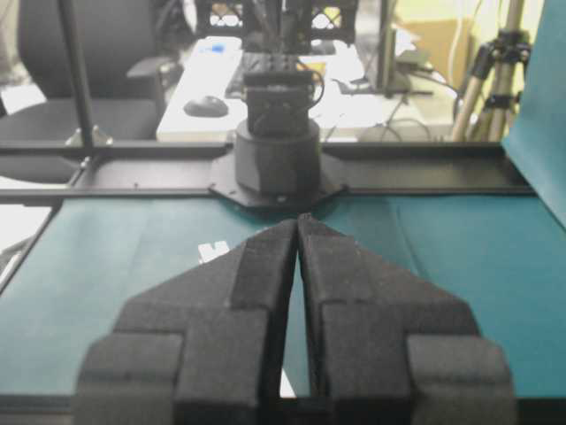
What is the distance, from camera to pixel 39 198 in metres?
0.760

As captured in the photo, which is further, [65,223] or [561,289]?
[65,223]

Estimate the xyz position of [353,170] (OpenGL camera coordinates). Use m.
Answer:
(0.108, 0.074, -0.843)

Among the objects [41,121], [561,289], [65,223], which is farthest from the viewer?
[41,121]

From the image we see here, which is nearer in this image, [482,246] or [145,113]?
[482,246]

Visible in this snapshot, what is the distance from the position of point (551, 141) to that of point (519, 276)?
0.199 metres

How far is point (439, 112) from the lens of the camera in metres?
1.388

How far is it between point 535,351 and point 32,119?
5.048 ft

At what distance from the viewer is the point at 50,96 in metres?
1.848

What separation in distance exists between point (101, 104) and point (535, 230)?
1.411 meters

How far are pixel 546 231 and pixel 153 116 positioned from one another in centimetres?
126.7

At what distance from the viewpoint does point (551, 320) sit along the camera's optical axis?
558mm

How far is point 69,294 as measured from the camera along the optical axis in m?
0.592

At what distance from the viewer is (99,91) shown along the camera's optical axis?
6.036 ft

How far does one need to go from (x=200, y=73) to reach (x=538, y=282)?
1.090 metres

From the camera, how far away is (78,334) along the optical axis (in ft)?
1.771

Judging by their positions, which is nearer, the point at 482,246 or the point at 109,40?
the point at 482,246

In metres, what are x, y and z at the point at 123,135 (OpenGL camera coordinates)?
(-0.418, 0.229, -1.538)

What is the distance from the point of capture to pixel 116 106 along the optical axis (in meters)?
1.737

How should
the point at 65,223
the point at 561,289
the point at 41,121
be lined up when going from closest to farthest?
the point at 561,289, the point at 65,223, the point at 41,121

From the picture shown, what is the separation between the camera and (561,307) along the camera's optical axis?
0.575 metres

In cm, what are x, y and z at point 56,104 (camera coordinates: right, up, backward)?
(-69.1, 35.8, -177.7)

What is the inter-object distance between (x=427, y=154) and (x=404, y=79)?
746mm
